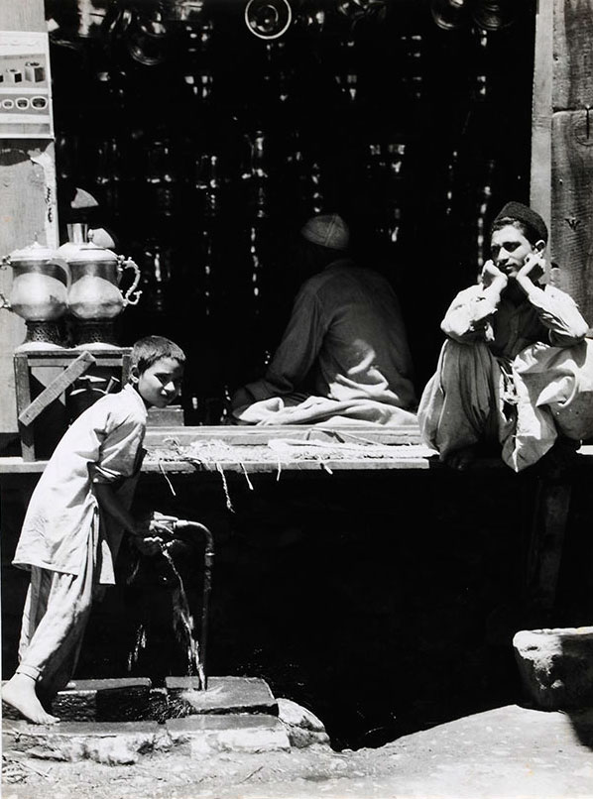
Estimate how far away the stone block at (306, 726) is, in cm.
626.2
